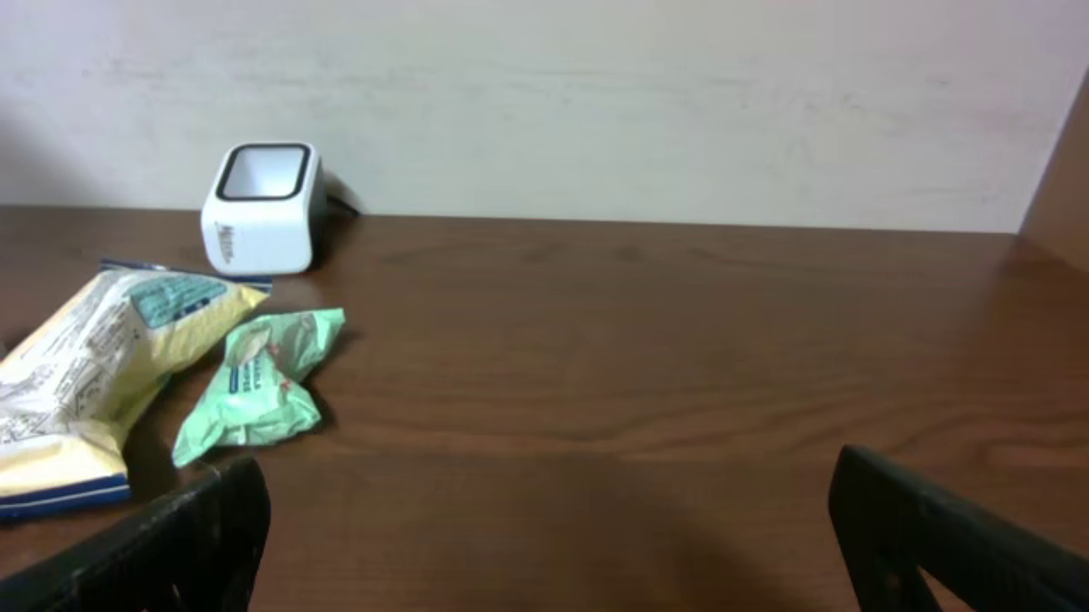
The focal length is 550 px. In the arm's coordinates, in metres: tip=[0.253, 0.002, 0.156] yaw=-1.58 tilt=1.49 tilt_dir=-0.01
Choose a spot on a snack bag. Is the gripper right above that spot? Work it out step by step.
Snack bag: pixel (256, 408)
Going straight down, the gripper lands: below the picture
Gap right in the picture ≈ -0.156 m
Gap up in the picture ≈ 0.169 m
Picture right, in the arm's axes = (cos(yaw), sin(yaw)) = (cos(-1.58), sin(-1.58)) = (-0.009, -1.000)
Picture up, in the arm's axes = (-sin(yaw), cos(yaw)) = (1.000, -0.009)
Move = gap right · picture right + gap up · picture up = -0.156 · (-0.009, -1.000) + 0.169 · (1.000, -0.009) = (0.170, 0.154) m
Target = tip + move = (0.253, 0.002) + (0.170, 0.154) = (0.423, 0.156) m
Length of the move = √(0.170² + 0.154²) = 0.229 m
Lined up (within 0.02 m)? 0.229 ≥ 0.02, so no
